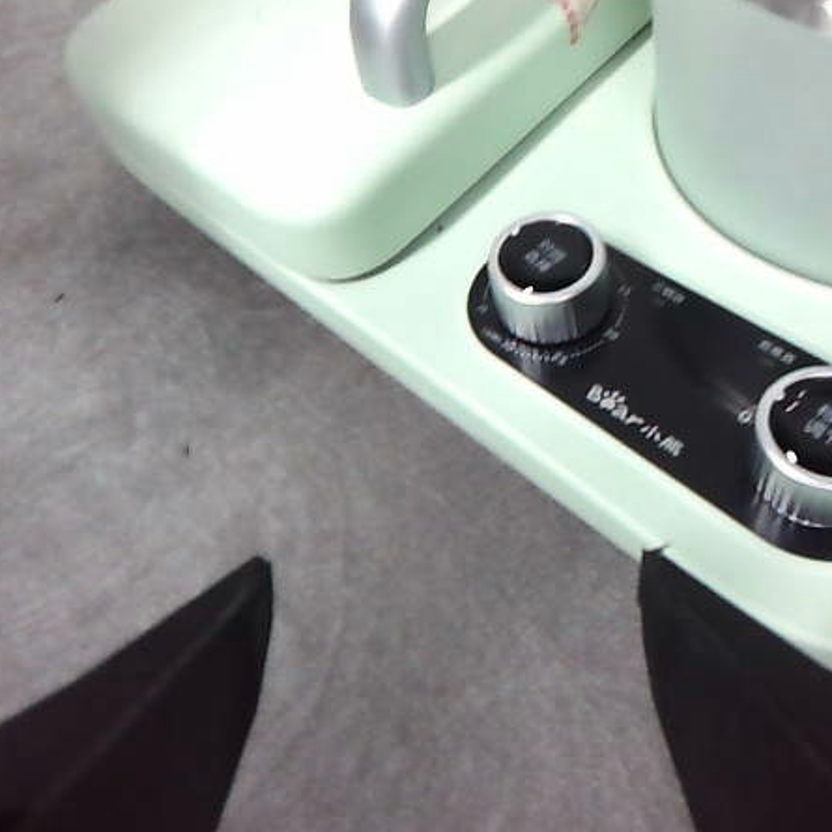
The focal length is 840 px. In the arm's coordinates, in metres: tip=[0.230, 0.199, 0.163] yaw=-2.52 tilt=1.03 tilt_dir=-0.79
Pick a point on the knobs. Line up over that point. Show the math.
Knobs: at (548, 275)
Going straight down, the gripper lands at: (571, 781)
Error right in the image ≈ 0.013 m (as if seen from straight overhead; perspective puts the point's pixel left of the landing spot)
Error up in the image ≈ 0.109 m
Image right, in the arm's axes = (cos(yaw), sin(yaw)) = (cos(-2.52), sin(-2.52)) = (-0.813, -0.582)
Image up, in the arm's axes = (-sin(yaw), cos(yaw)) = (0.582, -0.813)
Move = error right * image right + error up * image up = 0.013 * (-0.813, -0.582) + 0.109 * (0.582, -0.813) = (0.053, -0.096) m
New position = tip + move = (0.230, 0.199) + (0.053, -0.096) = (0.283, 0.103) m
Distance to move = sqrt(0.053^2 + (-0.096)^2) = 0.110 m
Lined up before the move (within 0.02 m)? 0.110 >= 0.02, so no
